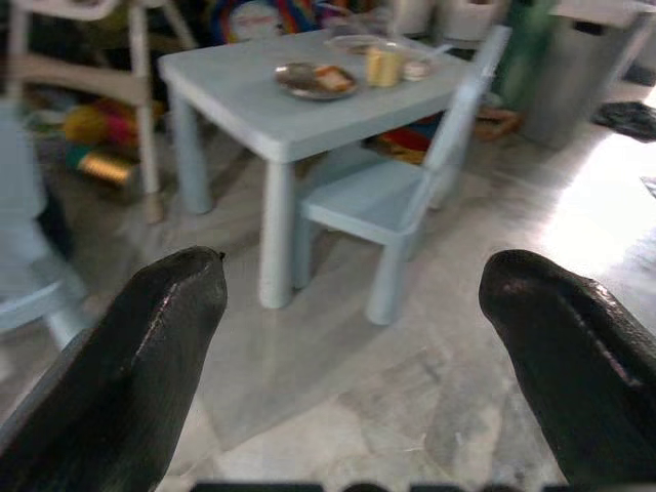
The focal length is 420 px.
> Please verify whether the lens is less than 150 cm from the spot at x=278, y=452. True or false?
True
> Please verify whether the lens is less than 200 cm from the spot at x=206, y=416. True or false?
True
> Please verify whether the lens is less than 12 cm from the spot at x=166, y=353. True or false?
True
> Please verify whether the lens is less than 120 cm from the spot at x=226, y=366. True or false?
True
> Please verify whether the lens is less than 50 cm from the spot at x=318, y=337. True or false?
False
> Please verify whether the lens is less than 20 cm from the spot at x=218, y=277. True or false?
True
